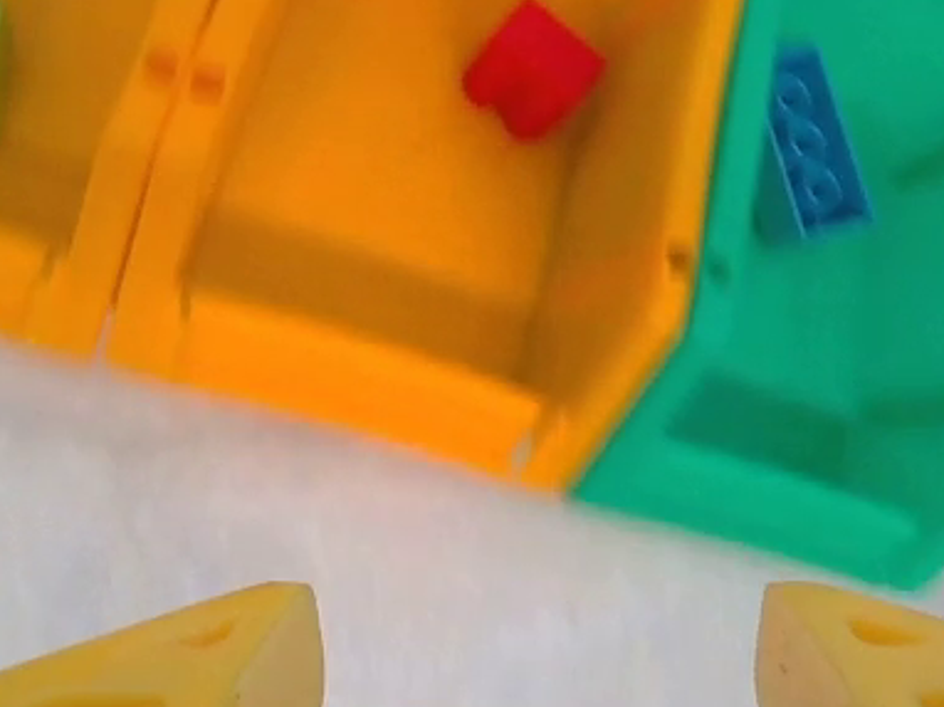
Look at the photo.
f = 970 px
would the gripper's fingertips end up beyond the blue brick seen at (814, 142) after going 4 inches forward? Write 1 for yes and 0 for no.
0

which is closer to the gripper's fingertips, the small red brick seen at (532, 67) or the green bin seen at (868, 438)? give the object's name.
small red brick

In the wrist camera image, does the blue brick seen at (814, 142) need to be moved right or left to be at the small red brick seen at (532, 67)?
left

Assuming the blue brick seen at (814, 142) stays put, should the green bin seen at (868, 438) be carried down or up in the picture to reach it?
up

